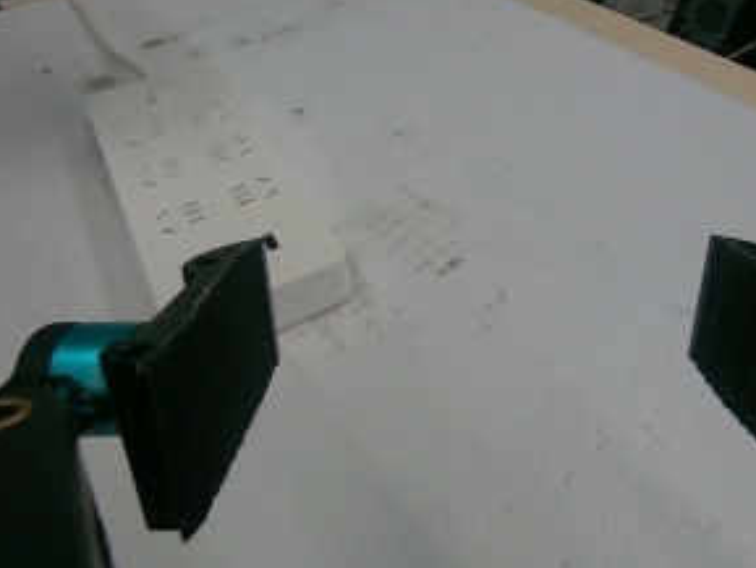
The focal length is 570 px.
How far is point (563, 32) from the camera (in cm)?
47.0
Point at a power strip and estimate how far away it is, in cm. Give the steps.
Position in the image: (218, 187)
Endpoints: (128, 239), (288, 167)
Apparent size = √((288 − 128)² + (239 − 167)²) = 175 px
Physical size ≈ 8.7 cm
Depth = focal length × physical size ÷ apparent size = 570 × 8.7 ÷ 175 = 28.3 cm
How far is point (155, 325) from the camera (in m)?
0.08
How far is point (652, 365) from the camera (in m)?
0.26
